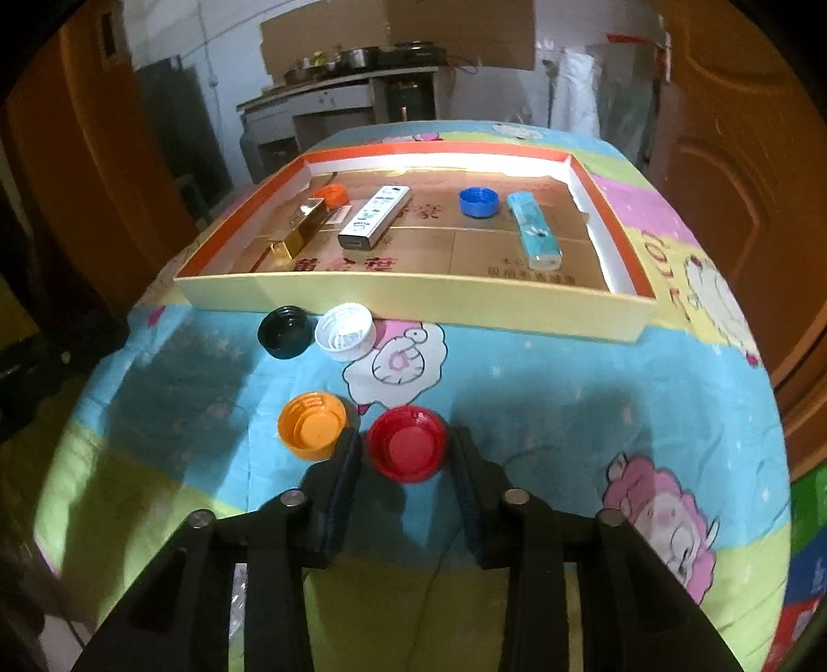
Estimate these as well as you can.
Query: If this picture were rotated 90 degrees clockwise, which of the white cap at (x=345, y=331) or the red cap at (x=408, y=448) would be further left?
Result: the red cap
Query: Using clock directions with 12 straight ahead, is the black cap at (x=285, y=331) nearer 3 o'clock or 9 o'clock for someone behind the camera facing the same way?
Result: 9 o'clock
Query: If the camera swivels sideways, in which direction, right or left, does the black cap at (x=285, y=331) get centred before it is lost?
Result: left
